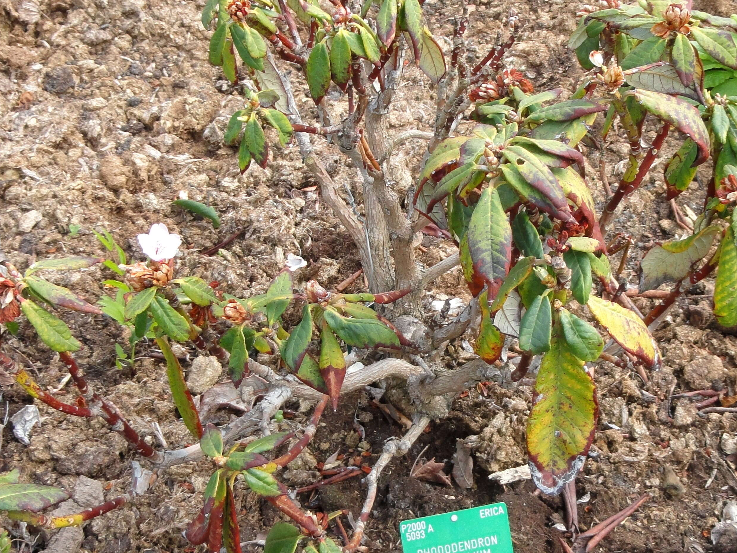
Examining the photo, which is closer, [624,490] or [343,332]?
[343,332]

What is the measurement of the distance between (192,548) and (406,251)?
2.98ft

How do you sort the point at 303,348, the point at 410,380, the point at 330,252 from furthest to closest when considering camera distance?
the point at 330,252 > the point at 410,380 > the point at 303,348

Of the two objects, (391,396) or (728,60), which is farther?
(391,396)

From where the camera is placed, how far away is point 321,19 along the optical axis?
182cm

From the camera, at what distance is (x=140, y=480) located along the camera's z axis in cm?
194

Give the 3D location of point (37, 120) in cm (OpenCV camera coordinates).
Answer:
(-114, -54, 306)

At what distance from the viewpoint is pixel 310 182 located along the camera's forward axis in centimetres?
298

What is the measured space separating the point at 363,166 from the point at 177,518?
103 cm

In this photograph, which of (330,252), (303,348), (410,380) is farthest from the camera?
(330,252)

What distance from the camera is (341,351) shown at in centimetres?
166

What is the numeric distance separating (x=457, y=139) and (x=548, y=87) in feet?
5.70

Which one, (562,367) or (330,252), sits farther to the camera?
(330,252)

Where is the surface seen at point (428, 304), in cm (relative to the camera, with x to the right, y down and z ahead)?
(18, 8, 260)

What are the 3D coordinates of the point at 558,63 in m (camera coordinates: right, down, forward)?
(0.72, -0.80, 3.18)

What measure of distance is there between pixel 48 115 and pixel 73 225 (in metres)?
0.55

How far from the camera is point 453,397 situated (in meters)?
2.26

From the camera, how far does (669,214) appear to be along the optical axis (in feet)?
9.39

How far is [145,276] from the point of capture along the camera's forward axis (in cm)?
150

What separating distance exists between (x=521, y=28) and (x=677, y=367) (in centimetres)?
148

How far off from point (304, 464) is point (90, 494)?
0.56 m

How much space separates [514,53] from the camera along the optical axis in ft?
10.5

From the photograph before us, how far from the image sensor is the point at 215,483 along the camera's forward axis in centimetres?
152
